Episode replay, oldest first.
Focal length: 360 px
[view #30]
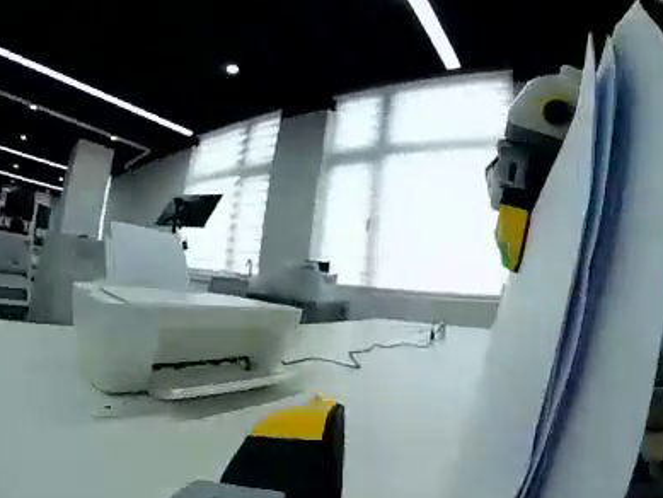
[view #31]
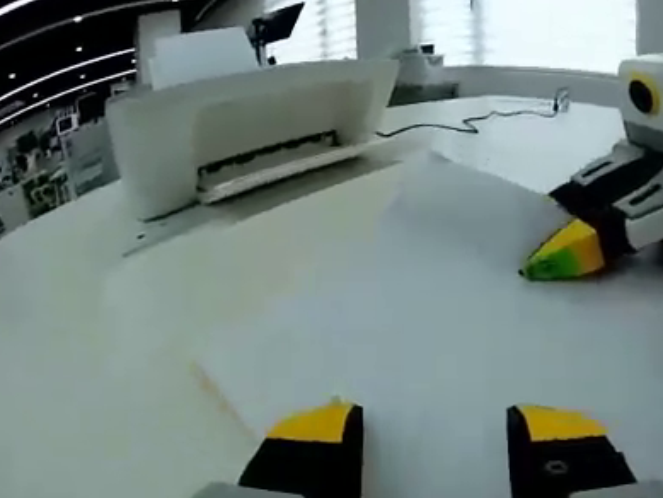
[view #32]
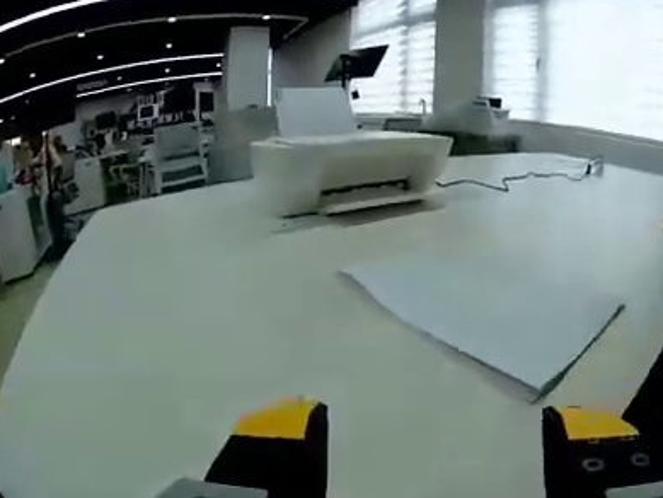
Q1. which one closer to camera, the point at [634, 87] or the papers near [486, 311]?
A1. The papers near [486, 311].

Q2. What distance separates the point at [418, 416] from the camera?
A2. Roughly 0.8 ft.

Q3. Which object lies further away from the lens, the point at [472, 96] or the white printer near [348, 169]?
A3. The point at [472, 96].

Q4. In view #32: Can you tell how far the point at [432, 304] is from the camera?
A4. Roughly 1.2 ft.

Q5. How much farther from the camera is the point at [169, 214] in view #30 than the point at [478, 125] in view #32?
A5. 1.4 ft.

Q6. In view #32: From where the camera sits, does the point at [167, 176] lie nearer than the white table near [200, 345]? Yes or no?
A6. No.

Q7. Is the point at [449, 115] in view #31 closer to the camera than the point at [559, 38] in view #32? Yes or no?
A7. Yes.

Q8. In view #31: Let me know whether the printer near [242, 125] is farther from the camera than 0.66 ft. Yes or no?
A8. Yes.

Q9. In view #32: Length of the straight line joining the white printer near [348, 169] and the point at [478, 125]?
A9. Roughly 6.9 ft.

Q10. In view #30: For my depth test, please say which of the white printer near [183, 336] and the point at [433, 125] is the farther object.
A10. The point at [433, 125].

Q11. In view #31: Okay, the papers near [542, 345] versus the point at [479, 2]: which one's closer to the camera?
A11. The papers near [542, 345].

